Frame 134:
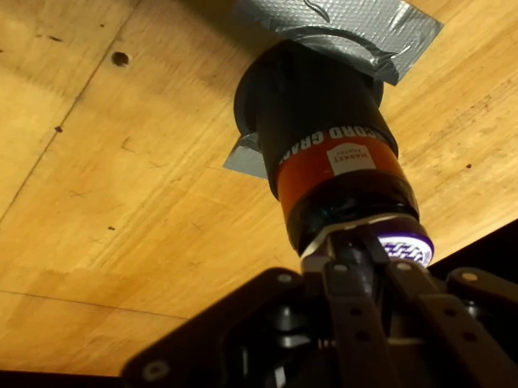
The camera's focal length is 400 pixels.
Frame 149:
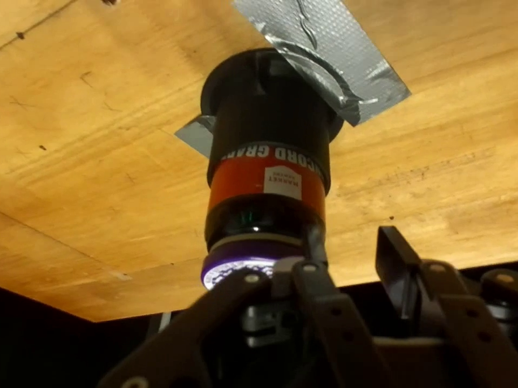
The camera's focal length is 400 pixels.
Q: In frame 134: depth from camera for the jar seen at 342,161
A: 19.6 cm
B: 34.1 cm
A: A
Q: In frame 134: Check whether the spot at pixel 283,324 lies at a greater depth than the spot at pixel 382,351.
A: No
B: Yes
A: B
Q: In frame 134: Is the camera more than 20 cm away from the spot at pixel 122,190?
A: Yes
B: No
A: A
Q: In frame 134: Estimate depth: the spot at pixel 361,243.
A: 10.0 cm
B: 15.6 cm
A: B
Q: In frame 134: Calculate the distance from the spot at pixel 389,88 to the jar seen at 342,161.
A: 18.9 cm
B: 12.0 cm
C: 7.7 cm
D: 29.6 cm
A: B
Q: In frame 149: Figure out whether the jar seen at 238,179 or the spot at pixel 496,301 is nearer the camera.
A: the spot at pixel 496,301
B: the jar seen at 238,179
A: A
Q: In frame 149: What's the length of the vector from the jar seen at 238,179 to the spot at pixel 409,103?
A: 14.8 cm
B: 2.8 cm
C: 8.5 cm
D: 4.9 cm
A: A
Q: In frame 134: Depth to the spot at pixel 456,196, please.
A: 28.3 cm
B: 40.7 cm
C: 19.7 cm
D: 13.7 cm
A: B
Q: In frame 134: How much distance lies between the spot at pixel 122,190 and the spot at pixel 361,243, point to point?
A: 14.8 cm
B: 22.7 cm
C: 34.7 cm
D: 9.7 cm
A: B
